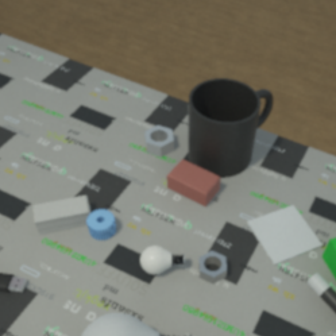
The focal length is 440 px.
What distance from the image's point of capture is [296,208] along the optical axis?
1.551ft

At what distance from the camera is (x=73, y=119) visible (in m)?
0.579

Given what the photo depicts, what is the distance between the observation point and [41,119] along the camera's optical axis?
580 millimetres

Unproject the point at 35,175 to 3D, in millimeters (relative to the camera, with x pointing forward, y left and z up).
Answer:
(514, 143, -11)

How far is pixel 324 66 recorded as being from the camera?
2.094 m

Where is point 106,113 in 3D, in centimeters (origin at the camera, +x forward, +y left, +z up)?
(58.6, 7.5, 6.5)

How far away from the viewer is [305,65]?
2.101m

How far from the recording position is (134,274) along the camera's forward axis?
0.422m

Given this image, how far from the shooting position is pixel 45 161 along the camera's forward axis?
1.737 feet

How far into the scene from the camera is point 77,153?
1.765 feet

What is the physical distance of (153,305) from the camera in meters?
0.398
